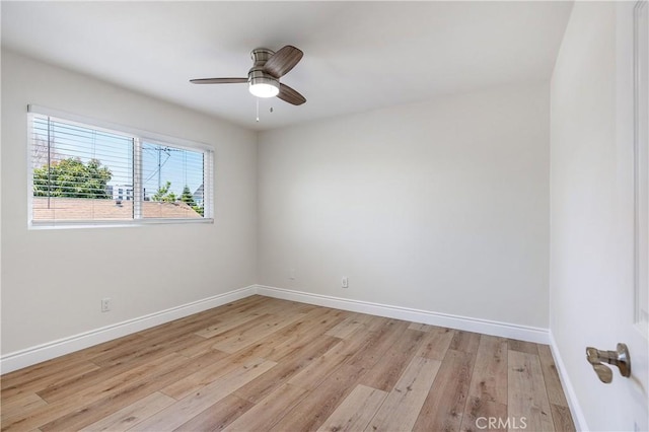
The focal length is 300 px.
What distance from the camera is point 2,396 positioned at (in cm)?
199

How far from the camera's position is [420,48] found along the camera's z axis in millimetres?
2242

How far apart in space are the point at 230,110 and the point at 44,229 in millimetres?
2133

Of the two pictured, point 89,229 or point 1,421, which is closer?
point 1,421

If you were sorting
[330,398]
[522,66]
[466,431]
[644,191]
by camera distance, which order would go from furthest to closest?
[522,66]
[330,398]
[466,431]
[644,191]

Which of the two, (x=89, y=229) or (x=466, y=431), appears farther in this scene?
(x=89, y=229)

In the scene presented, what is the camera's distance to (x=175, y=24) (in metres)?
1.98

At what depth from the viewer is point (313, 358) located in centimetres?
257

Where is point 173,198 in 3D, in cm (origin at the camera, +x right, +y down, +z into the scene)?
(-177, -21, 353)

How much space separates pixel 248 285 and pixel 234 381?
7.61ft

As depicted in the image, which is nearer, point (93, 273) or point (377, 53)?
point (377, 53)

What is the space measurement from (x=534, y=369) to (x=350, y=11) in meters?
2.90

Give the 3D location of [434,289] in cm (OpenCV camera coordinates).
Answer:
(120, 80, 329)

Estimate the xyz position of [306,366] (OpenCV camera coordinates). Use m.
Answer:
(-0.14, 1.22, 2.43)

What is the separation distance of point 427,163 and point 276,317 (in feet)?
8.10

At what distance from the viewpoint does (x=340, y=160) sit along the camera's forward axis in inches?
152

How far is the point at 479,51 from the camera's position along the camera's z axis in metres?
2.29

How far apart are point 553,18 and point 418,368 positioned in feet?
8.50

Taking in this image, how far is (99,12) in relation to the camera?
6.08 ft

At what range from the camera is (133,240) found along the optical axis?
3072mm

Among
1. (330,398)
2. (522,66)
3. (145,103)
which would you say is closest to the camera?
(330,398)

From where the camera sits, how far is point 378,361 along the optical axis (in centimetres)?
251

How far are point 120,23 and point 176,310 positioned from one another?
2.82 m
